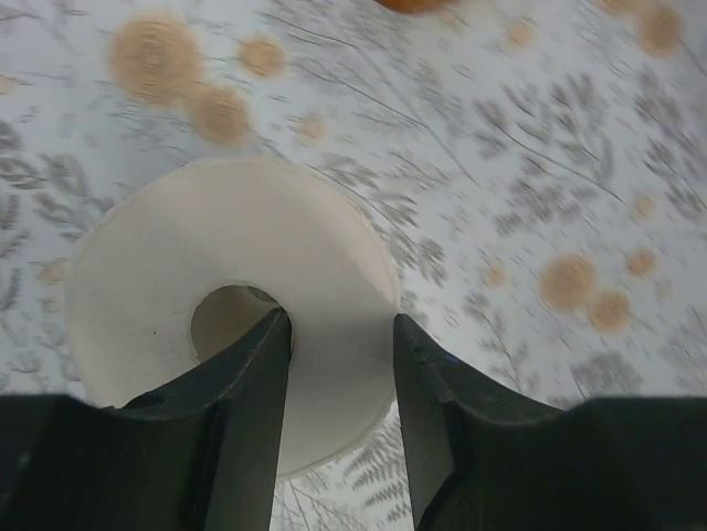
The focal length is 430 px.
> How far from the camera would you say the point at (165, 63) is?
The depth is 225 millimetres.
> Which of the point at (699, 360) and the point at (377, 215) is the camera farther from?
The point at (699, 360), I'd say.
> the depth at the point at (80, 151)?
229 millimetres.
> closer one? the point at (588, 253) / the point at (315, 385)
The point at (315, 385) is the nearer one.
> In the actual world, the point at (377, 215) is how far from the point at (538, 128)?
Approximately 111 millimetres.
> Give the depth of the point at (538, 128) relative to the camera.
I'd estimate 259 millimetres.
